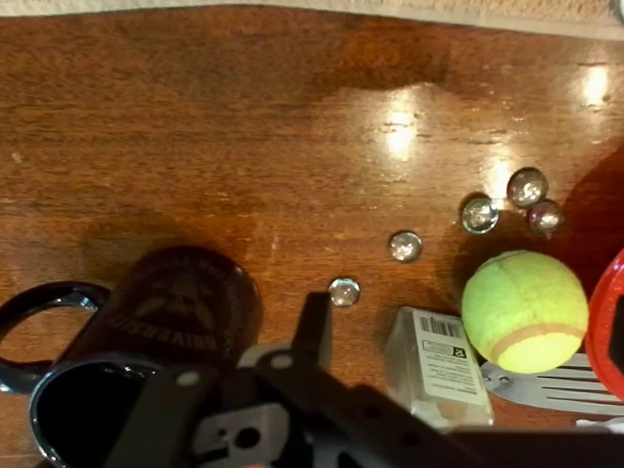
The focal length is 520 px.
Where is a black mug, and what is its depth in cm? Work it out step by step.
Pixel: (179, 316)
Edge pixels: (29, 409), (218, 254)
Size in the image = sqrt((218 - 29)^2 + (409 - 254)^2) = 244 px
True size: about 10.9 cm
Depth = focal length * true size / size in the image = 520 * 10.9 / 244 = 23.2 cm
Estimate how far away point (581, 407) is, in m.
0.336
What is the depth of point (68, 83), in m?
0.243
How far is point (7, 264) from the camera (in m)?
0.286
